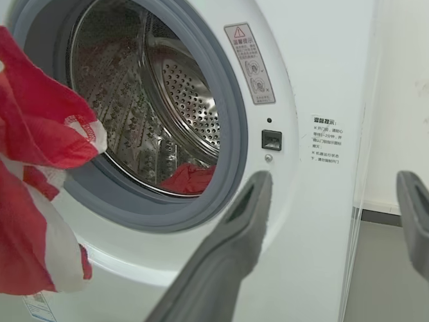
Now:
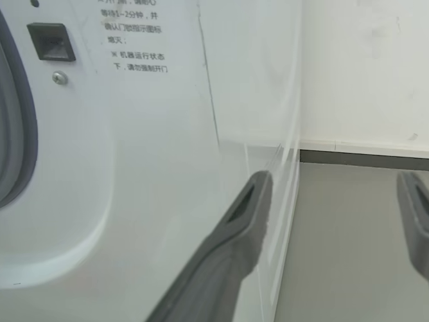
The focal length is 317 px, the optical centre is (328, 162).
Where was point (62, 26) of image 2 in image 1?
[280, 133]
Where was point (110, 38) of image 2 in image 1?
[313, 145]
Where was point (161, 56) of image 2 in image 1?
[337, 156]
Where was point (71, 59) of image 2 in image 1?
[279, 149]
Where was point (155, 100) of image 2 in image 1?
[326, 176]
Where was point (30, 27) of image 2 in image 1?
[263, 131]
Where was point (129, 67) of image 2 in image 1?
[318, 159]
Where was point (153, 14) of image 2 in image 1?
[339, 136]
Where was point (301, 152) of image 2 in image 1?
[363, 211]
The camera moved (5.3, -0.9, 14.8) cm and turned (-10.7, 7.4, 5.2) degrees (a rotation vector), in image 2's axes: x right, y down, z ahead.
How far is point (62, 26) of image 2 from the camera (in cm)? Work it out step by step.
In image 1: (280, 133)
Lens distortion: too large to triangulate
Depth by eye ≈ 17.7 cm
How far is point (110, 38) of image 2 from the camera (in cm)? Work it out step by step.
In image 1: (313, 145)
Lens distortion: too large to triangulate
Depth by eye ≈ 16.1 cm
